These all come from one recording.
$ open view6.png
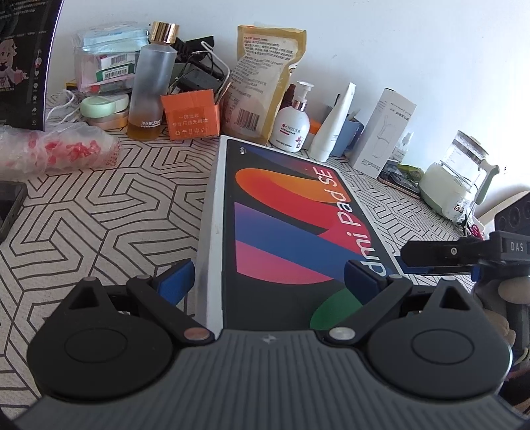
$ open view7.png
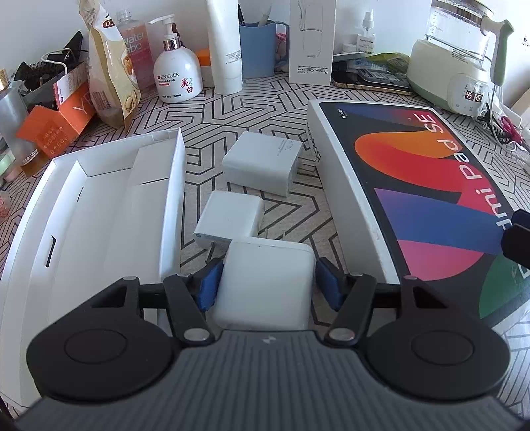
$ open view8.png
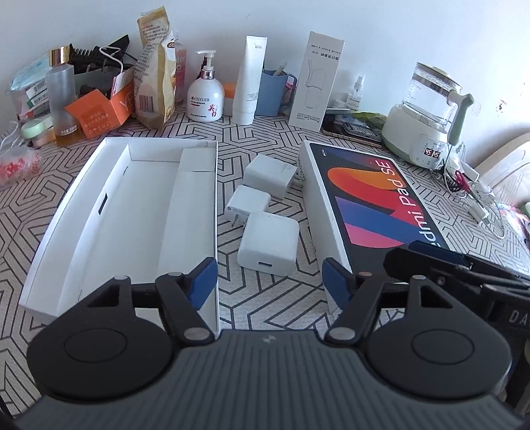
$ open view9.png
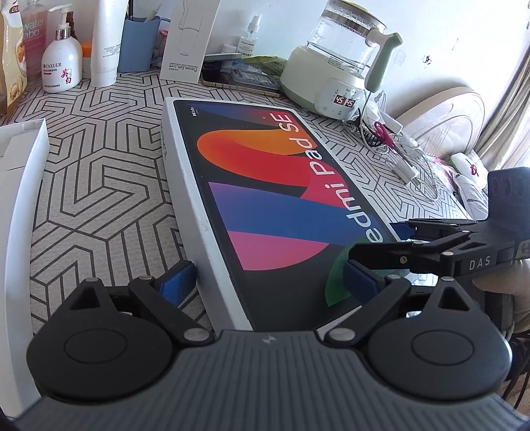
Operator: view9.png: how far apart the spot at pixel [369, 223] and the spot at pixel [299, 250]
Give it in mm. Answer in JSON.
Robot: {"result_mm": 82}
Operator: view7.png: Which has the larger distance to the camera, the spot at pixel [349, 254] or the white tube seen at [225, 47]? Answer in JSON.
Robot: {"result": "white tube seen at [225, 47]"}
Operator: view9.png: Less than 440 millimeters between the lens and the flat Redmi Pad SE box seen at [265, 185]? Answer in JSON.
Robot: {"result": true}
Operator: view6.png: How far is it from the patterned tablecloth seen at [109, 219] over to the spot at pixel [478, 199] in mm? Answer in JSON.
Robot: {"result_mm": 756}
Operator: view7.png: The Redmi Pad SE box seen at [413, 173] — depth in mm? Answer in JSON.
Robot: {"result_mm": 174}
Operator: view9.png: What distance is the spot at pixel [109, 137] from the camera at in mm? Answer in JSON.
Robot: {"result_mm": 234}
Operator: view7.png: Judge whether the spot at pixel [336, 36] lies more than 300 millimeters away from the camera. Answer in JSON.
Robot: {"result": true}
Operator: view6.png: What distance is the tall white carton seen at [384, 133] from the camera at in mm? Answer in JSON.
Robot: {"result_mm": 514}
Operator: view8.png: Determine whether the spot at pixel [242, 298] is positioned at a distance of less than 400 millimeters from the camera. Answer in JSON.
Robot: {"result": true}
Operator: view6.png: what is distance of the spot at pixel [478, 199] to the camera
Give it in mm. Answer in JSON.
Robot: {"result_mm": 473}
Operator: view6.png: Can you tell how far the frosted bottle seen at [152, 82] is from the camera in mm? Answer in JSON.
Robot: {"result_mm": 295}
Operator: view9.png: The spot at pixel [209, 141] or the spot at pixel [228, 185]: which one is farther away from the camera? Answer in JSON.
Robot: {"result": "spot at pixel [209, 141]"}
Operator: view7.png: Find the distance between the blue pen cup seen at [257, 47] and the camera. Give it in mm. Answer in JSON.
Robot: {"result_mm": 357}
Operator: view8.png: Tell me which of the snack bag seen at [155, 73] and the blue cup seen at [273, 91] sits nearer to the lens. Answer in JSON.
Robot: {"result": "snack bag"}
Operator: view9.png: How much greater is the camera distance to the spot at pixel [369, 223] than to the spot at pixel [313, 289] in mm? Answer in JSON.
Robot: {"result_mm": 62}
